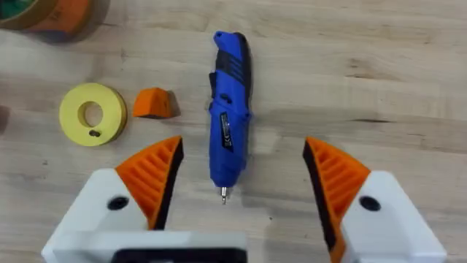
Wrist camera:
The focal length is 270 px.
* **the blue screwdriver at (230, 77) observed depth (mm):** 344
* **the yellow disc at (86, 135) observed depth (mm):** 374
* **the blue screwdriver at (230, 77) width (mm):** 51
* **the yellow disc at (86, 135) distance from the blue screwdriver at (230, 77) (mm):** 219
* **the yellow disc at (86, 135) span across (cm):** 9.4
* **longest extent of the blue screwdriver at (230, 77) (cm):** 22.5
